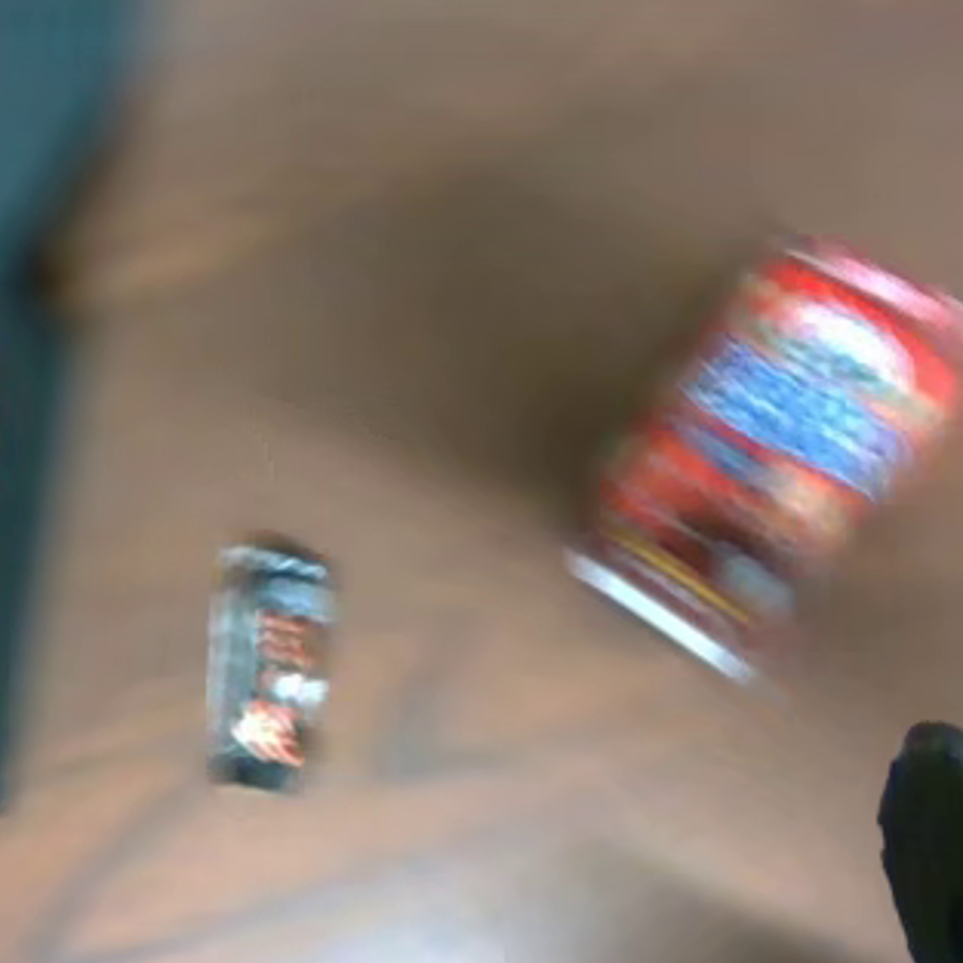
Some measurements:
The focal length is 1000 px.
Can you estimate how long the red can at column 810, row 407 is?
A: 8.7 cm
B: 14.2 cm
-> B
